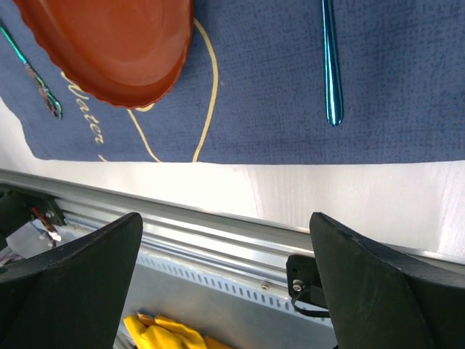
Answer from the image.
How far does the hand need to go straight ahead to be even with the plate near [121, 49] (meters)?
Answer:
0.155 meters.
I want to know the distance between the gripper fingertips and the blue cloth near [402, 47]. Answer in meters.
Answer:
0.135 meters.
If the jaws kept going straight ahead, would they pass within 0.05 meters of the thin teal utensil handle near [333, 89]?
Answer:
No.
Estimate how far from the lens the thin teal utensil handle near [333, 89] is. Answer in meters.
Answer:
0.184 meters.
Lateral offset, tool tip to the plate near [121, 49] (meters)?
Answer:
0.089 meters left.
